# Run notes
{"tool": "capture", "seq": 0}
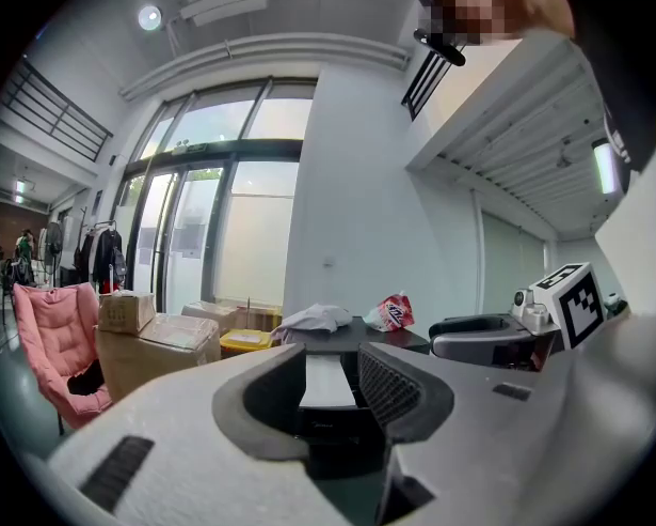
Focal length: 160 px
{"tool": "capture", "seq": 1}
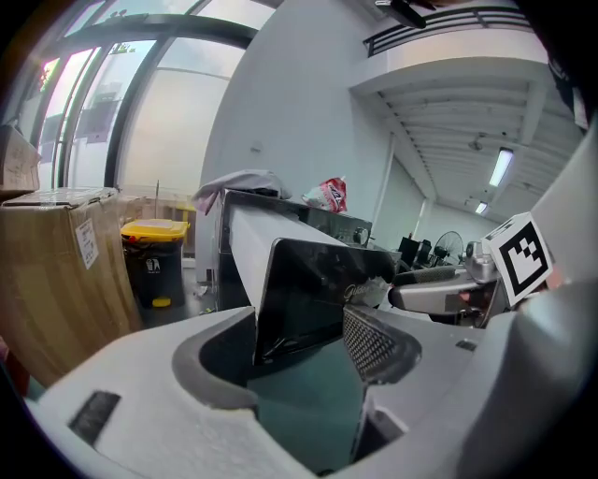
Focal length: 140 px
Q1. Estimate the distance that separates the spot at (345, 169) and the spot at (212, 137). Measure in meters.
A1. The direct distance between the spot at (345, 169) and the spot at (212, 137) works out to 1.38 m.

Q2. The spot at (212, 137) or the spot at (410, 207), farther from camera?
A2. Of the spot at (212, 137) and the spot at (410, 207), the more distant from the viewpoint is the spot at (410, 207).

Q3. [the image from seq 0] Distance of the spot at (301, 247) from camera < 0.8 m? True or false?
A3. false

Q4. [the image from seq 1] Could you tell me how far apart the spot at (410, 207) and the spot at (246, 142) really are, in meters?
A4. Taking depth into account, the spot at (410, 207) and the spot at (246, 142) are 4.18 m apart.

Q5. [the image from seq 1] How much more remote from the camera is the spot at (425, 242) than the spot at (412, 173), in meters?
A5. The depth of the spot at (425, 242) exceeds that of the spot at (412, 173) by 1.21 m.

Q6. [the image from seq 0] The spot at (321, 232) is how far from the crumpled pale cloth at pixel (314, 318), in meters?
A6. As the crow flies, the crumpled pale cloth at pixel (314, 318) to the spot at (321, 232) is 0.92 m.

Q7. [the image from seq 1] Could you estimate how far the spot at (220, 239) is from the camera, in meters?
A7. Along the camera's viewing axis, the spot at (220, 239) is 0.28 m out.

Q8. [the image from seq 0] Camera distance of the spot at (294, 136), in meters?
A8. The estimated depth of the spot at (294, 136) from the camera is 1.77 m.

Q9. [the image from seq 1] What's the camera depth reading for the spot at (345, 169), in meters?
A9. The distance between the lens and the spot at (345, 169) is 1.52 m.

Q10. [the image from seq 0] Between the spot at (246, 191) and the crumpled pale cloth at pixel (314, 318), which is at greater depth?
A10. Of the spot at (246, 191) and the crumpled pale cloth at pixel (314, 318), the more remote from the camera is the spot at (246, 191).

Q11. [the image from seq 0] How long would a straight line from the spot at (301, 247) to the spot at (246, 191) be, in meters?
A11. The vector from the spot at (301, 247) to the spot at (246, 191) has a length of 1.08 m.

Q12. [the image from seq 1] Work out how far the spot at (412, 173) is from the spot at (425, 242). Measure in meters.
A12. Measured point to point, the spot at (412, 173) and the spot at (425, 242) are 2.70 m apart.

